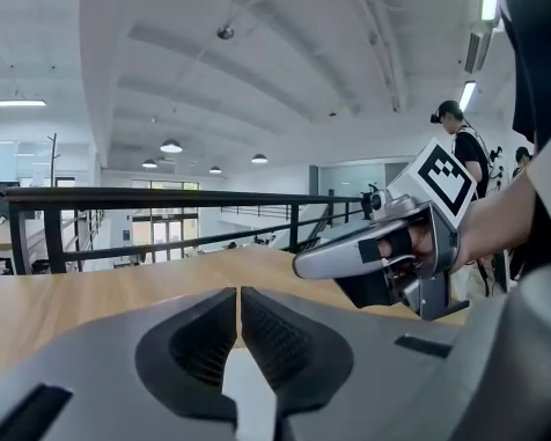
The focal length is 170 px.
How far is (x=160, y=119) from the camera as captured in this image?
416.5 cm

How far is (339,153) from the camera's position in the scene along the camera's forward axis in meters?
5.549

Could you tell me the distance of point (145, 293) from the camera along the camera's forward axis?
340mm

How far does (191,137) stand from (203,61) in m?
3.709

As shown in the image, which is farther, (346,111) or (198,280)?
(346,111)

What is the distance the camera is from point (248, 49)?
2345 millimetres

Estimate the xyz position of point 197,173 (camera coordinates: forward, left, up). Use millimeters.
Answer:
(6292, 3058, 1868)

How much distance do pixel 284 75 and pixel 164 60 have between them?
2607 millimetres

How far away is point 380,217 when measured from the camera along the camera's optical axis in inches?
7.83

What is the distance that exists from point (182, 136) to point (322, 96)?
16.168ft

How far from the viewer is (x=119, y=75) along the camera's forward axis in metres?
2.063

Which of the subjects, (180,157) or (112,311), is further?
(180,157)

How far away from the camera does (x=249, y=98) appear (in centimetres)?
407.3

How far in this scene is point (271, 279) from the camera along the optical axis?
0.522m

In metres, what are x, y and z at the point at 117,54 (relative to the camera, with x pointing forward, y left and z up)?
(1.524, 2.740, 3.032)

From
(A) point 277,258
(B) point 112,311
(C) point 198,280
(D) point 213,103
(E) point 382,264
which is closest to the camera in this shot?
(E) point 382,264

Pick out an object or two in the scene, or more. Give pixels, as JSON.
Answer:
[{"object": "container", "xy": [245, 412]}]

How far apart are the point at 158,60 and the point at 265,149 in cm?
491.9
